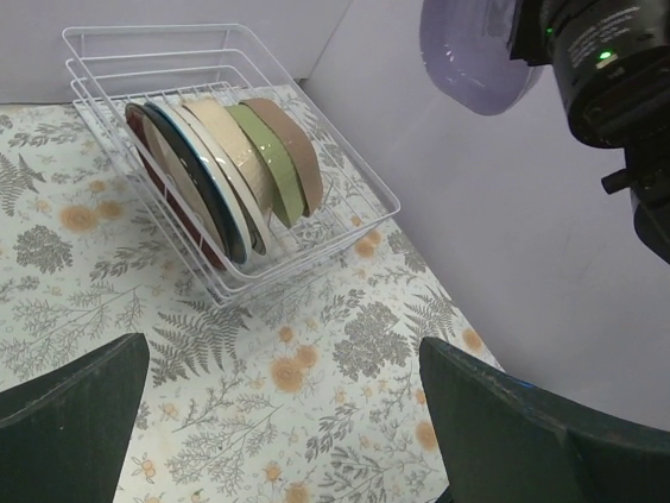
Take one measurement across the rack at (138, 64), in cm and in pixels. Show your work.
Actual size ≈ 41.0 cm
Edge pixels: (139, 26), (316, 265)
Apparent size = sqrt((316 - 139)^2 + (265 - 26)^2) = 297 px
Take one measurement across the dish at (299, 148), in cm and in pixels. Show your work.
Actual size ≈ 13.5 cm
Edge pixels: (263, 99), (320, 201)
Apparent size = sqrt((320 - 263)^2 + (201 - 99)^2) = 117 px
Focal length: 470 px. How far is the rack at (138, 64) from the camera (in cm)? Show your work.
Distance = focal length * actual size / apparent size = 470 * 41.0 / 297 = 64.9 cm
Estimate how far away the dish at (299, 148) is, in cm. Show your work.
Distance = focal length * actual size / apparent size = 470 * 13.5 / 117 = 54.2 cm
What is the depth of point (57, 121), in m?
0.609
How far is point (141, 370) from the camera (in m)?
0.147
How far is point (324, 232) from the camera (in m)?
0.740
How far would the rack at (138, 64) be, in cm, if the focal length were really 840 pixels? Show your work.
Distance = focal length * actual size / apparent size = 840 * 41.0 / 297 = 116.0 cm
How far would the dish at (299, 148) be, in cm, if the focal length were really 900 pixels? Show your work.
Distance = focal length * actual size / apparent size = 900 * 13.5 / 117 = 103.8 cm
